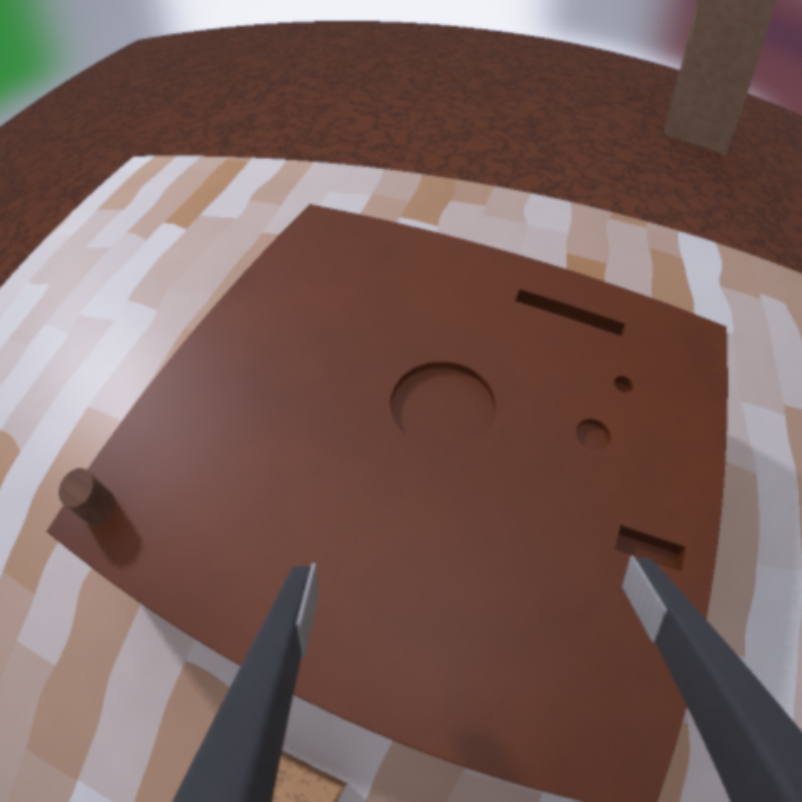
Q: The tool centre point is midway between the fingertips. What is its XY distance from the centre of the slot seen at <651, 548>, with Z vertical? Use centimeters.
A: 5.8
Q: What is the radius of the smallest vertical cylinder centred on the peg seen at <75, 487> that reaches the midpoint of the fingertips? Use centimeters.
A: 11.4
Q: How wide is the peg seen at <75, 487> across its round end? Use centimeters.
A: 1.3
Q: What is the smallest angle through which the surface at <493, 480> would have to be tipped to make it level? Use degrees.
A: 0
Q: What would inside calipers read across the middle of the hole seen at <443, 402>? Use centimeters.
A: 3.3
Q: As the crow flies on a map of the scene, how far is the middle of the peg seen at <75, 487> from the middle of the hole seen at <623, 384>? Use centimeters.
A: 17.7
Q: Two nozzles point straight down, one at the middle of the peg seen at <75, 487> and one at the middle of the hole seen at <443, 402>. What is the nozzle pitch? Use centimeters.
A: 11.5
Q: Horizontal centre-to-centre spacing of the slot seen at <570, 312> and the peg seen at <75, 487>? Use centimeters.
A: 17.8
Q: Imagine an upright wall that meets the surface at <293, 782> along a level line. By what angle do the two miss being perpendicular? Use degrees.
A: 0
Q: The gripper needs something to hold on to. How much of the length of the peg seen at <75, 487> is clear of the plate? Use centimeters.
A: 1.4
